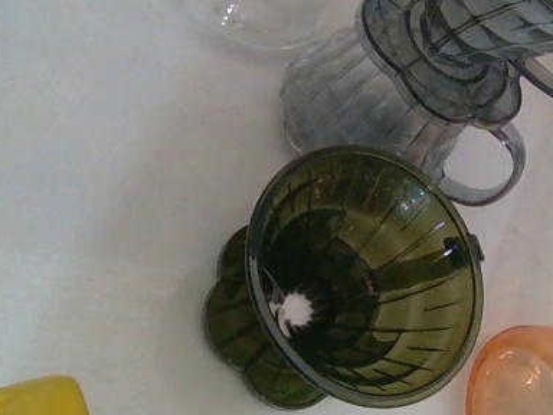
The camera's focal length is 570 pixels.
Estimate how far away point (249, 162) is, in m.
0.307
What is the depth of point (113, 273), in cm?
25.1
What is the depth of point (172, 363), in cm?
24.9
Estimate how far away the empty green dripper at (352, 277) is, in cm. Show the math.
True size ≈ 11.8 cm
Opposite edges: (219, 277), (480, 277)
Apparent size = 480 - 219 = 261 px
Distance = focal length * true size / apparent size = 570 * 11.8 / 261 = 25.8 cm
